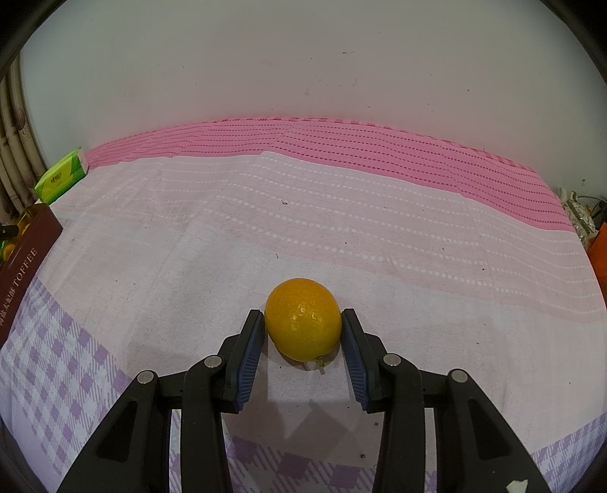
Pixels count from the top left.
Q1. Quick one: depth of the yellow-orange citrus fruit at 302,329?
A1. 9.3 centimeters

Q2. Please determine whether the tablecloth at 304,228 is closer to the camera than pixel 305,322. Answer yes or no.
A2. No

Q3. In three-dimensional space, how far apart are pixel 313,353 and the yellow-orange citrus fruit at 302,329?
A3. 1.2 centimeters

Q4. How long would a straight line from pixel 136,195 to the tablecloth at 304,228 be?
A4. 20.8 centimeters

Q5. So how much further back is pixel 143,125 than pixel 313,353, then?
A5. 30.2 centimeters

Q6. Estimate the distance from the camera to pixel 327,78.
A6. 27.9 centimeters

